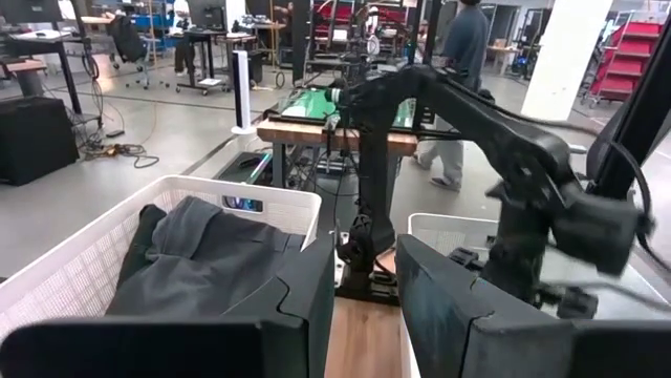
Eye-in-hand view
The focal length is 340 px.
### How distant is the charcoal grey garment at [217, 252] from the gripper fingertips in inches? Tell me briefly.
Looks like 17.3 inches.

